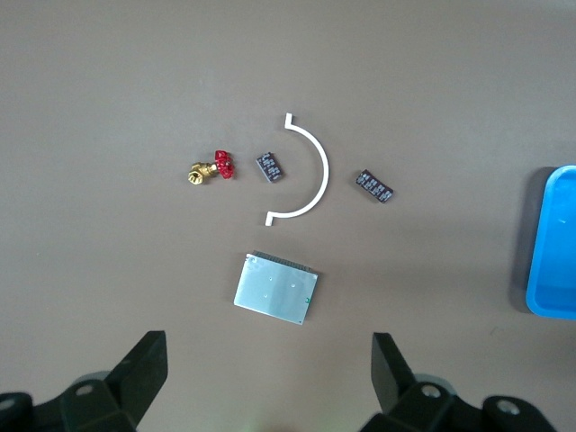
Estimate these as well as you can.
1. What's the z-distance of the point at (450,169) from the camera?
Looks like 61.0 centimeters.
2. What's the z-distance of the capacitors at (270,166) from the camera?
Looks like 60.4 centimeters.
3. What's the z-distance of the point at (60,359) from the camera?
Looks like 70.2 centimeters.
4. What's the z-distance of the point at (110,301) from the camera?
Looks like 68.0 centimeters.
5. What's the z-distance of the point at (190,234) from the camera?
Looks like 65.3 centimeters.
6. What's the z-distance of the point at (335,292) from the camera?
Looks like 65.1 centimeters.
